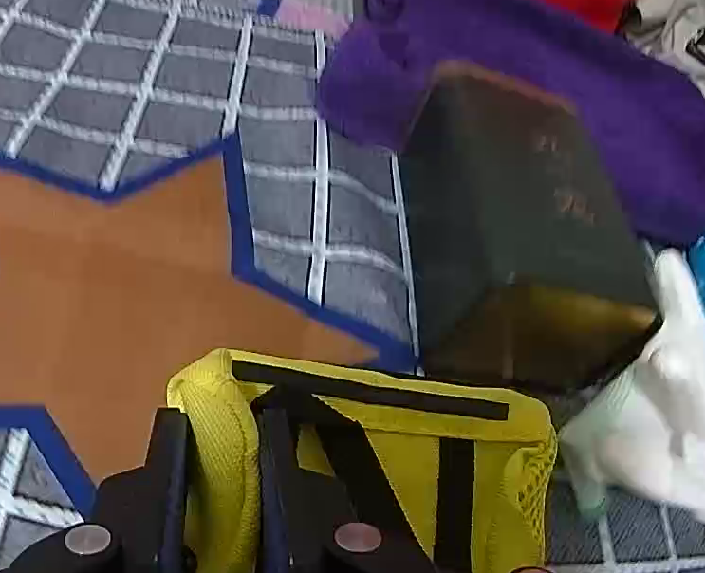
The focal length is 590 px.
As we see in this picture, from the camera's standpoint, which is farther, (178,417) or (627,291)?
(627,291)

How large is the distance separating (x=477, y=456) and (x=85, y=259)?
14.1 cm

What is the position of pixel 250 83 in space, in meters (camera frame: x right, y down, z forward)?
(-0.047, -0.101, 0.274)

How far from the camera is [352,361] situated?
0.665 feet

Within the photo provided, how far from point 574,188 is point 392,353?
9.2 centimetres

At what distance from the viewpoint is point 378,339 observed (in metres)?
0.211

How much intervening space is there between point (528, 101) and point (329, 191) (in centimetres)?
9.6

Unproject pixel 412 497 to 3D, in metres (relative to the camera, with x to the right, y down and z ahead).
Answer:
(0.015, 0.049, 0.130)

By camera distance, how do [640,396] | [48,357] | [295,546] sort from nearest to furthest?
[295,546] → [48,357] → [640,396]

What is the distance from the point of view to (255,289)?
205mm

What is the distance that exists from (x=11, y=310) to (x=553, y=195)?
0.188m

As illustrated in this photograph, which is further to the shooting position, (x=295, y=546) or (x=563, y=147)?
(x=563, y=147)

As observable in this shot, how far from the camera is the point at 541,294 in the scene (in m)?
0.175

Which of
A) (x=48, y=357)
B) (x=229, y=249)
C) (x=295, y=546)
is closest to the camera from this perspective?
(x=295, y=546)

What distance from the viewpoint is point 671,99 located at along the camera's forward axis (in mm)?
443

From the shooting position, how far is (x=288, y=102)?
27.2 cm

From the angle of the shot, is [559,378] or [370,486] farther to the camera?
[559,378]

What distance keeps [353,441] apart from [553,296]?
0.087 metres

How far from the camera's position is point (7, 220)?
0.593 feet

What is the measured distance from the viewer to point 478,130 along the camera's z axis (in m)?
0.210

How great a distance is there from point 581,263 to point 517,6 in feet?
1.043

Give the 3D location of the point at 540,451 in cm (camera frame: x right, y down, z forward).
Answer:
(5.2, 4.3, 14.6)

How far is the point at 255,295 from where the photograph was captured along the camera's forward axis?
0.667 ft
